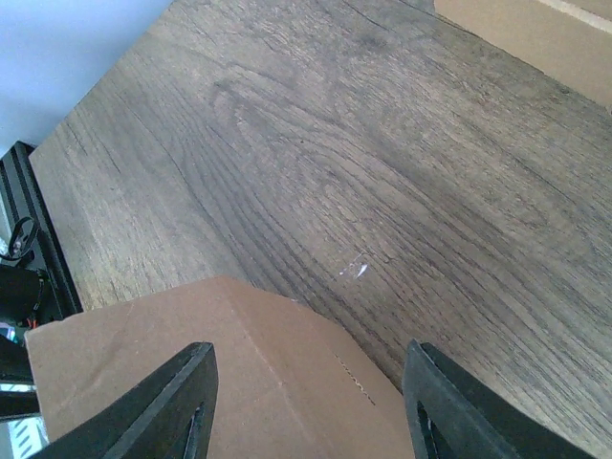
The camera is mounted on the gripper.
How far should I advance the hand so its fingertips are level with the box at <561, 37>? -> 21.3 cm more.
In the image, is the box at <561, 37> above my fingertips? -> Yes.
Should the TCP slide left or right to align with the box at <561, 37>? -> Confirmed: right.
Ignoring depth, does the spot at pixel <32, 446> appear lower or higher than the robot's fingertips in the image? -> The spot at pixel <32, 446> is lower in the image.
